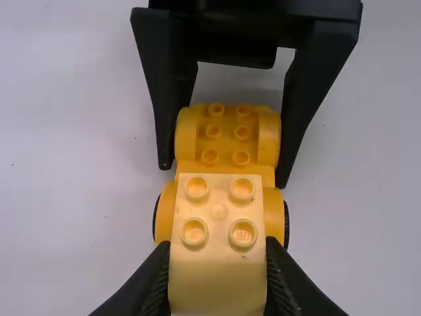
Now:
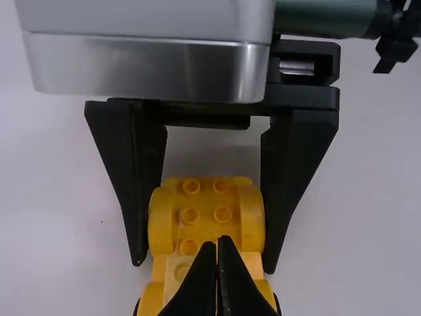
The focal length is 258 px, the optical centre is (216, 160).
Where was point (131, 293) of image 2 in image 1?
[154, 194]
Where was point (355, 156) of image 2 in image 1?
[376, 105]
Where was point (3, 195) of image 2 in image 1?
[54, 112]
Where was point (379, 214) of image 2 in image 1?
[394, 155]
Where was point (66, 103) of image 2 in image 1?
[110, 44]
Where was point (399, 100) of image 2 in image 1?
out of view
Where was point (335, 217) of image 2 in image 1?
[349, 154]
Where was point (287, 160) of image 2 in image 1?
[303, 67]
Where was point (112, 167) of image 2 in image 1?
[150, 68]
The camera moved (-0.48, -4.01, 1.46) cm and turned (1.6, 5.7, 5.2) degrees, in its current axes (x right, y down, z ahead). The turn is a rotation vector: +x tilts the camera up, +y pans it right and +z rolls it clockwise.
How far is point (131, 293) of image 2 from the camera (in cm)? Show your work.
Match in image 1: (154, 194)
Lens distortion: small
With the camera's turn undone = (154, 194) rotated by (-1.6, -5.7, -5.2) degrees = (130, 209)
Shift in y = 209 − 293 = -84 px
Pixels from centre = 209 − 160 = 49 px
Depth = (focal length × move down − pixels from centre × move ahead) ÷ shift = (258 × (-4.01) − 49 × 1.46) ÷ (-84) = (-1034.58 − 71.54) ÷ (-84) = -1106.12 ÷ (-84) = 13.2 cm
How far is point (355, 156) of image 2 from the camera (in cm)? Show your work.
Match in image 1: (376, 105)
Lens distortion: small
With the camera's turn undone = (376, 105) rotated by (-1.6, -5.7, -5.2) degrees = (337, 103)
Shift in y = 103 − 156 = -53 px
Pixels from centre = 103 − 160 = -57 px
Depth = (focal length × move down − pixels from centre × move ahead) ÷ shift = (258 × (-4.01) − (-57) × 1.46) ÷ (-53) = (-1034.58 − (-83.22)) ÷ (-53) = -951.36 ÷ (-53) = 18.0 cm
